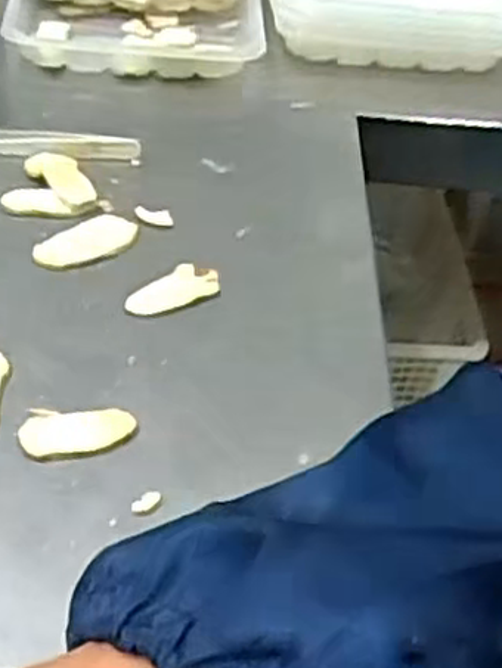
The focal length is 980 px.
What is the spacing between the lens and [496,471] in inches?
11.30

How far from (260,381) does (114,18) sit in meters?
0.329

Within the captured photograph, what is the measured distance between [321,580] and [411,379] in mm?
933

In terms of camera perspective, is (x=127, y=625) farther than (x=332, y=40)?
No

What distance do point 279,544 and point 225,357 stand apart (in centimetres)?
21.0

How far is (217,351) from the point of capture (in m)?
0.434

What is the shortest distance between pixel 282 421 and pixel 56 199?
17.1cm

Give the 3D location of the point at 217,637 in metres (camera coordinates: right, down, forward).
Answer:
(-0.007, 0.068, 0.215)

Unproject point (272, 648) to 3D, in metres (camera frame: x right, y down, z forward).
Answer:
(0.005, 0.069, 0.211)

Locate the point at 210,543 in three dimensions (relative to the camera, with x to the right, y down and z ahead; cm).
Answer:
(-1.0, 5.1, 23.6)

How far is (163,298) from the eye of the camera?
1.477 ft

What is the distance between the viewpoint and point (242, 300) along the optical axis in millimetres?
462

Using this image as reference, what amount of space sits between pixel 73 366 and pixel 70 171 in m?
0.138

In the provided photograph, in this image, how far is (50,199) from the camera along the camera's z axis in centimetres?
49.2

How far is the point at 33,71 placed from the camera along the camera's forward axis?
0.600m

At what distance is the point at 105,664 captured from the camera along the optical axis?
22.1 centimetres

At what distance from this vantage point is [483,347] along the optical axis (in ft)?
3.743

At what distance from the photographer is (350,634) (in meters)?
0.211

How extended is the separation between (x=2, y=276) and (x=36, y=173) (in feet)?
0.276
